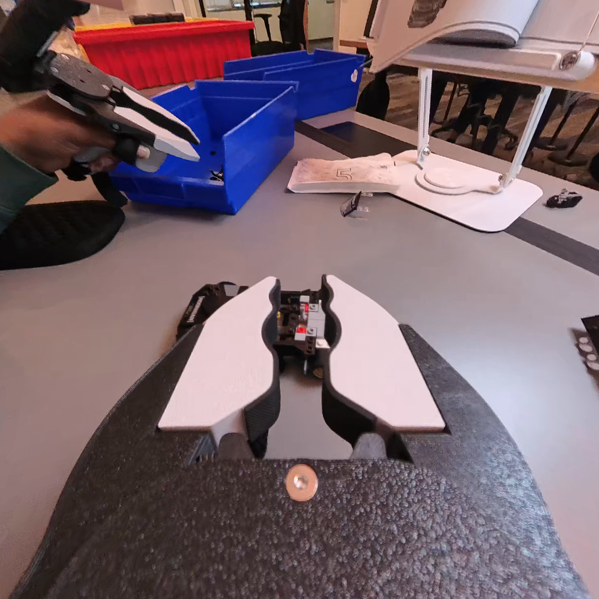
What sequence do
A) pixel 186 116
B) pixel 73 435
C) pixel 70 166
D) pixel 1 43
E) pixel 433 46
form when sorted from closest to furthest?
1. pixel 73 435
2. pixel 1 43
3. pixel 433 46
4. pixel 70 166
5. pixel 186 116

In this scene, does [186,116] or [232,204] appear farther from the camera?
[186,116]

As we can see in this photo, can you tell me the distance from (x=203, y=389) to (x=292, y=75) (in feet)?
2.291

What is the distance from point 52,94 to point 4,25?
0.047 metres

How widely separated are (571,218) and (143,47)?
90.6cm

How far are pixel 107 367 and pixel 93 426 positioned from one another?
49mm

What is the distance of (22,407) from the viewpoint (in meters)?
0.208

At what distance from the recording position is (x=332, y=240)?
32.7 centimetres

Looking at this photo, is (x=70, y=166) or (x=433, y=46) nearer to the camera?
(x=433, y=46)

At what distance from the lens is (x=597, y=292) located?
25.5 centimetres

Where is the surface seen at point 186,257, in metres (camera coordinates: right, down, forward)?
(-0.135, -0.051, 0.318)

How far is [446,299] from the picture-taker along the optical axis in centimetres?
25.8

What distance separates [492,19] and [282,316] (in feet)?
0.990

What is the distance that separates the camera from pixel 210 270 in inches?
11.85

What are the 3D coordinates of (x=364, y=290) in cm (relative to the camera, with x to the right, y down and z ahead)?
(6.6, -1.0, 27.1)

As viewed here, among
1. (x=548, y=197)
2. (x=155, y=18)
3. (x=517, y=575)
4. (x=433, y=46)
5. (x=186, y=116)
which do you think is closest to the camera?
(x=517, y=575)

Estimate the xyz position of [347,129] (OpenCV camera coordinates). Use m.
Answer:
(0.107, -0.385, 0.591)

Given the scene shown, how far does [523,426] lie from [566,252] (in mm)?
230

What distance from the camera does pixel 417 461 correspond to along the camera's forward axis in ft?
0.186

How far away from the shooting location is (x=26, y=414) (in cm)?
20.4

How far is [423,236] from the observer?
32.4 cm

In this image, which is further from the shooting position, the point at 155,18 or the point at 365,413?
the point at 155,18

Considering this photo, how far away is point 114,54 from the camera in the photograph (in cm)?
60.1
